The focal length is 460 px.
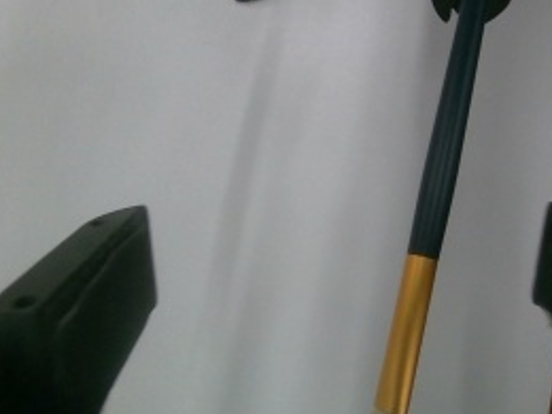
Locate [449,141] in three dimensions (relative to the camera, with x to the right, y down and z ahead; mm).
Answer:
(40, -15, 105)

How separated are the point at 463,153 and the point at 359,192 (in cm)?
5.1

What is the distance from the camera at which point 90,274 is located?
0.233 feet

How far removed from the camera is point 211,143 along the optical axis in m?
0.197

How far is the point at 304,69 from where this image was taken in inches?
8.07

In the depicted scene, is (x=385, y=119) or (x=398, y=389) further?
(x=385, y=119)

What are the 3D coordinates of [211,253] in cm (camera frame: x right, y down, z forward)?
(-2.6, 1.9, 18.7)

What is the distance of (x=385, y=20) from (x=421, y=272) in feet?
0.496

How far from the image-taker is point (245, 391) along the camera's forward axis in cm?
17.8

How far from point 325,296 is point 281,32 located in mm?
119

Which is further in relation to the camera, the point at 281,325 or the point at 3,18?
the point at 3,18

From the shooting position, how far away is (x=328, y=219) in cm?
19.2

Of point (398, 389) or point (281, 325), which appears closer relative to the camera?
point (398, 389)

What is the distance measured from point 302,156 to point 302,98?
0.087 ft

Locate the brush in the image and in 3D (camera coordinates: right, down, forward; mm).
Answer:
(442, 156), at (39, -12, 104)

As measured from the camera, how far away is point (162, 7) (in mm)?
208

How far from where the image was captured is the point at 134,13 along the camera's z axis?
0.679ft

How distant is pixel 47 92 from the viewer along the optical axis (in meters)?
0.198
